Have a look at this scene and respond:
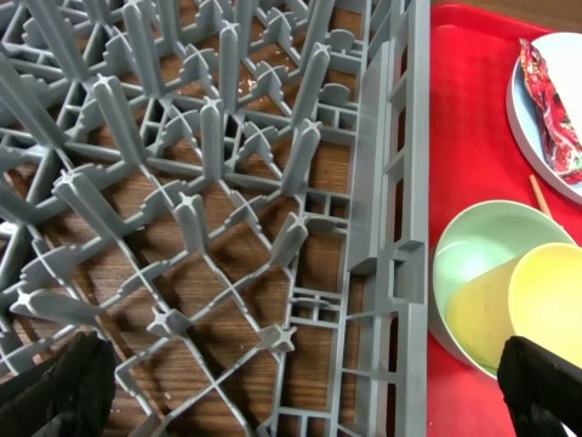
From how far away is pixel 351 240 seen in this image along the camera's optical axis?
0.266 metres

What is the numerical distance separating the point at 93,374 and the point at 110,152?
205 millimetres

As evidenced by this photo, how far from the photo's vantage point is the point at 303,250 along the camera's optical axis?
0.279 m

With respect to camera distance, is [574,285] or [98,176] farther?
[98,176]

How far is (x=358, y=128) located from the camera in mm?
300

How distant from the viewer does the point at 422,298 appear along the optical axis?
0.585 ft

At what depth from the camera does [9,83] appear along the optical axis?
200 mm

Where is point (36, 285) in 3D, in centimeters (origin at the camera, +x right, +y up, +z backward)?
(-14.7, -3.9, -23.2)

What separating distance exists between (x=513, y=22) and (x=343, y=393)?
37.1 centimetres

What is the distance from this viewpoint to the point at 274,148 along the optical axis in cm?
29.4

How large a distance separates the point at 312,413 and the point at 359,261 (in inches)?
3.76

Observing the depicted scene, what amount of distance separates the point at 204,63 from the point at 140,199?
0.345 feet

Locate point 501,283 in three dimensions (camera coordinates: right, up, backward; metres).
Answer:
(0.115, -0.035, -0.209)

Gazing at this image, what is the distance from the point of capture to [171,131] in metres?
0.268

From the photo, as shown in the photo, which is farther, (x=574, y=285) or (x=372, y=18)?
(x=372, y=18)

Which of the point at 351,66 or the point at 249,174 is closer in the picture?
the point at 249,174

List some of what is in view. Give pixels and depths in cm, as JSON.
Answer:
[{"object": "grey rack", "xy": [161, 219], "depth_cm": 27.1}, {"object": "green bowl", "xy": [466, 243], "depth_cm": 29.4}, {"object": "yellow-green cup", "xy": [555, 322], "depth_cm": 22.3}]

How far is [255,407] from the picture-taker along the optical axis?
0.800 feet
